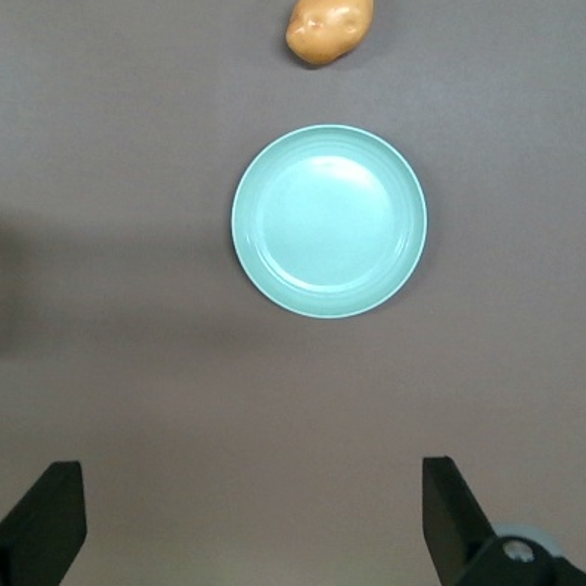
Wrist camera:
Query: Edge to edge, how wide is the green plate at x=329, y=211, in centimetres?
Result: 19.8 cm
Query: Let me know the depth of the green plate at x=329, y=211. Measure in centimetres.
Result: 59.7 cm
